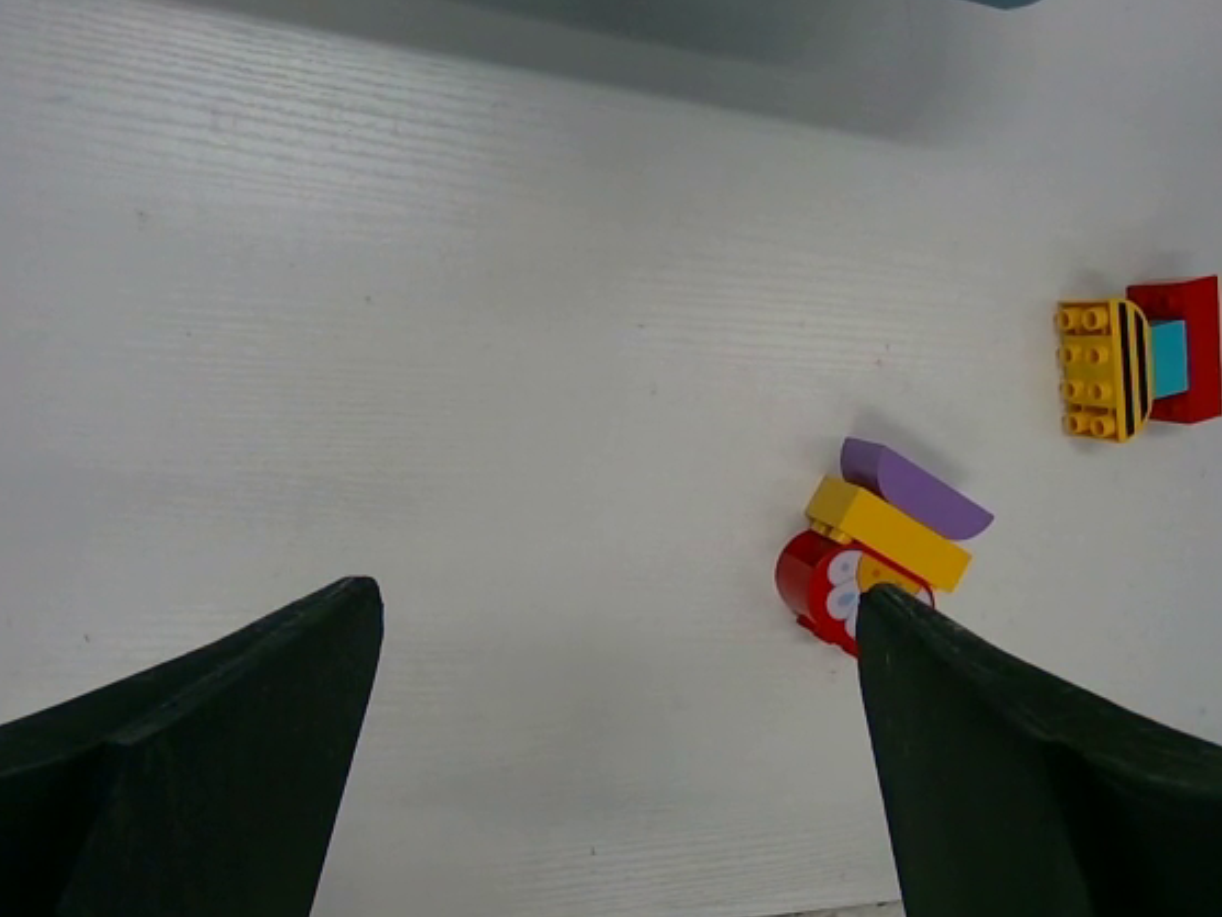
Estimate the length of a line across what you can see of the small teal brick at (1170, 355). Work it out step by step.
Real size ≈ 3.0 cm
Endpoints: (1169, 323), (1172, 393)
Size in the image = √((1172 - 1169)² + (393 - 323)²) = 70 px
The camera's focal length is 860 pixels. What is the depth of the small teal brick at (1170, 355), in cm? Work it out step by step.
Depth = focal length · real size / size in the image = 860 · 3.0 / 70 = 36.9 cm
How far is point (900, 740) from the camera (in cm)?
12.2
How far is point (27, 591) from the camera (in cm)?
29.5
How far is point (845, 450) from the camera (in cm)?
36.6
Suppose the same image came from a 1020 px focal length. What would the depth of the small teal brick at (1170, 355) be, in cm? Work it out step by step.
Depth = focal length · real size / size in the image = 1020 · 3.0 / 70 = 43.7 cm
